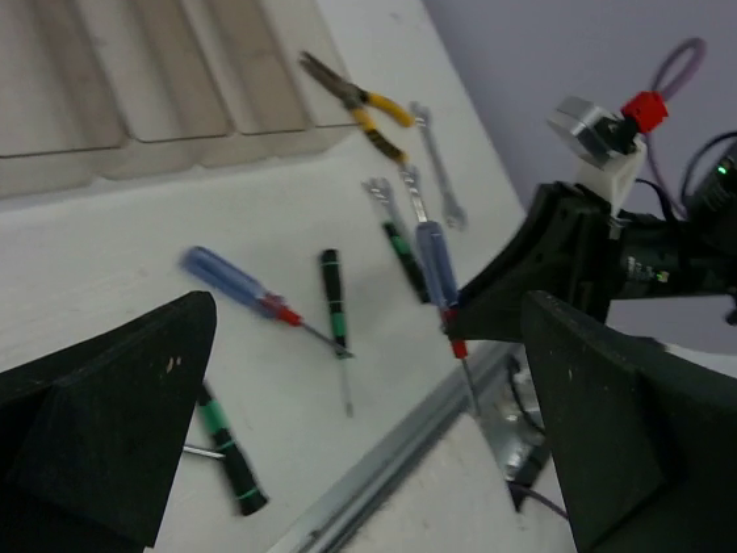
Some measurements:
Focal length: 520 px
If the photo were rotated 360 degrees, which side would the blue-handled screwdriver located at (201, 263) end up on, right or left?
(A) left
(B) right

(A) left

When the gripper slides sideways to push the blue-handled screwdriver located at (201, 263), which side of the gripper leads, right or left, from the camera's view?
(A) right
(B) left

(B) left

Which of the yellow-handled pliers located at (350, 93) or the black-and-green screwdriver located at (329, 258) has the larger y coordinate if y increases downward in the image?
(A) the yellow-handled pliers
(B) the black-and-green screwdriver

(B) the black-and-green screwdriver

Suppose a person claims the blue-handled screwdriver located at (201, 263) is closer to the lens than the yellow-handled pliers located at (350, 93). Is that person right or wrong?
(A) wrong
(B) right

(B) right

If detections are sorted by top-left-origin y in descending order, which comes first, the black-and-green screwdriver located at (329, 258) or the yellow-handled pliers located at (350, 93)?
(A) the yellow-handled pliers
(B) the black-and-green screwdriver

(B) the black-and-green screwdriver

